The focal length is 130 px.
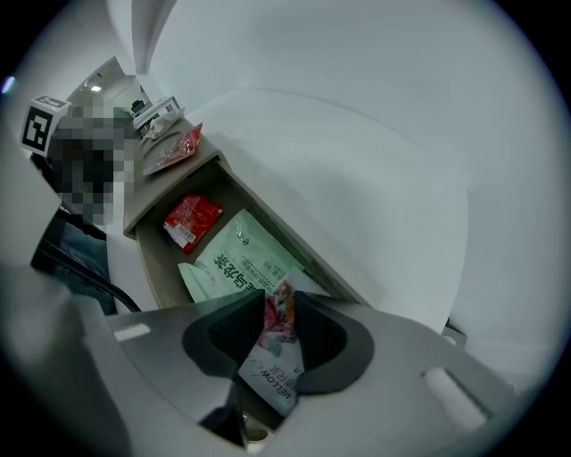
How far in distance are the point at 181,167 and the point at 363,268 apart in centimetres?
18.5

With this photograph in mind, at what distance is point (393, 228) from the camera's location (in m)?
0.119

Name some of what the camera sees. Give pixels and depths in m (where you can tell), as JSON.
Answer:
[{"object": "small floral packet", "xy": [276, 348]}, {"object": "white desk", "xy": [357, 160], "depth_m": 0.159}, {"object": "red packet", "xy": [191, 220], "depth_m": 0.124}, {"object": "green packet", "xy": [239, 258], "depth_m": 0.108}, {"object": "grey tray", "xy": [153, 254]}]

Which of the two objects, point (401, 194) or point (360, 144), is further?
point (360, 144)

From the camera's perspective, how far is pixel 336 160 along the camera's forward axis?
16.2cm

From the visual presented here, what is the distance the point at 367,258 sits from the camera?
11.3cm

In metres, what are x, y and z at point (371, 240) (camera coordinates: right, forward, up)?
(0.086, 0.118, -0.015)

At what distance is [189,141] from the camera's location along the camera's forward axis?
102mm

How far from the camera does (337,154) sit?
166 mm

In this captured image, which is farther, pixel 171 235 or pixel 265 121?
pixel 265 121

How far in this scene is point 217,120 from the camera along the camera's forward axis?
0.881ft

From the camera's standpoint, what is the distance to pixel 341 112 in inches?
8.43

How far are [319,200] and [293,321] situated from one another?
12.0 cm

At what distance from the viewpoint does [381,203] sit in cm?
13.1

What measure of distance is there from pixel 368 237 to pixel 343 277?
0.153ft

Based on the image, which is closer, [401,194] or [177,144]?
[177,144]

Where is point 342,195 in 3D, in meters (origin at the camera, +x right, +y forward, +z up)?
(0.065, 0.141, 0.033)

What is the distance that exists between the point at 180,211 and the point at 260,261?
0.332 ft
